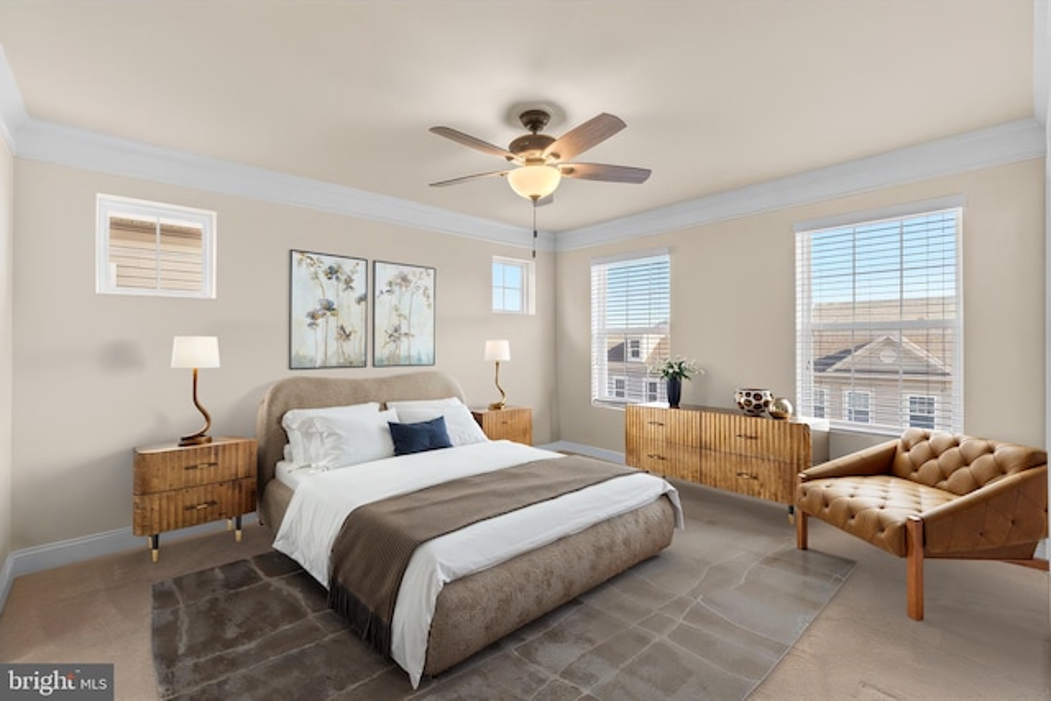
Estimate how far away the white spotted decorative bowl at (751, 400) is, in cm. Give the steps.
Opposite edges: (734, 398), (773, 398)
True size ≈ 33.3 cm
Size in the image = 773 - 734 = 39 px
Focal length ≈ 490 px
Depth = focal length · true size / size in the image = 490 · 33.3 / 39 = 418.4 cm
